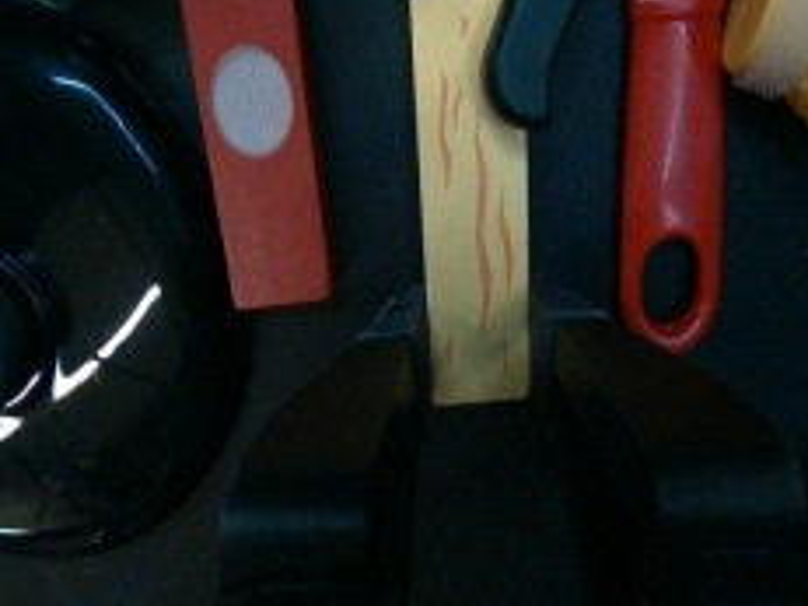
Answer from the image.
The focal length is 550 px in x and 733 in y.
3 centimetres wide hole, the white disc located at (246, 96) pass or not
yes
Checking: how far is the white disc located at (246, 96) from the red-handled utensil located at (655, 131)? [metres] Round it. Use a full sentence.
Measured point to point, the white disc located at (246, 96) and the red-handled utensil located at (655, 131) are 0.09 metres apart.
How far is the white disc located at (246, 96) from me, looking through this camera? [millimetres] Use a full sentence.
The distance between the lens and the white disc located at (246, 96) is 121 millimetres.
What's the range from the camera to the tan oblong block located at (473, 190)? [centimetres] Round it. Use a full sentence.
The range from the camera to the tan oblong block located at (473, 190) is 12 centimetres.
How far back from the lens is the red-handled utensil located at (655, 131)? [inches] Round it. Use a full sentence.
The camera is separated from the red-handled utensil located at (655, 131) by 5 inches.
